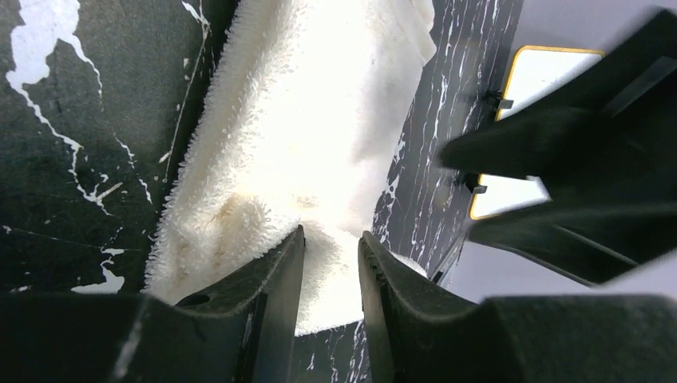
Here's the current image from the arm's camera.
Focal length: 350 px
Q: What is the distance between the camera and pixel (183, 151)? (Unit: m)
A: Roughly 0.108m
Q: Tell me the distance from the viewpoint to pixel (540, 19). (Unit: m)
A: Roughly 0.632m
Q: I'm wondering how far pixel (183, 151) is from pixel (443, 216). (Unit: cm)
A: Roughly 48.2cm
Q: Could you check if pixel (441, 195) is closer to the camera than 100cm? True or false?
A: True
